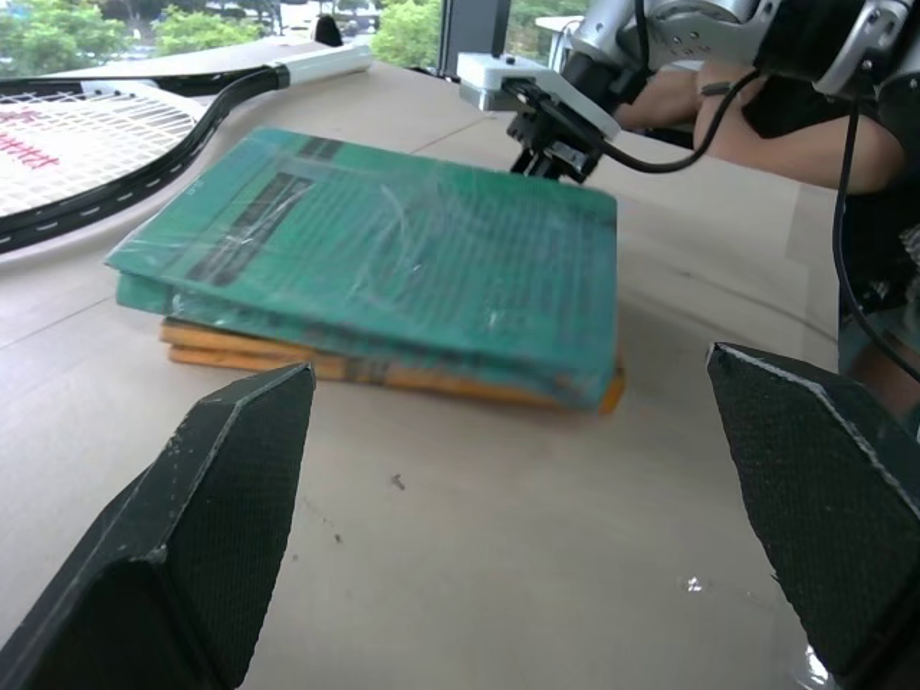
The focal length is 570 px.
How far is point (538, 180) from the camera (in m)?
0.357
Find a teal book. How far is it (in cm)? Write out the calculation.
Location: (331, 245)
Endpoints: (167, 206), (614, 305)
Size in the image = √((614 − 167)² + (305 − 206)²) = 458 px
Actual size ≈ 23.9 cm
Distance = focal length × actual size / size in the image = 570 × 23.9 / 458 = 29.7 cm
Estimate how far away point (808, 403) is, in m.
0.074
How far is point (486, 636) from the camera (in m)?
0.188
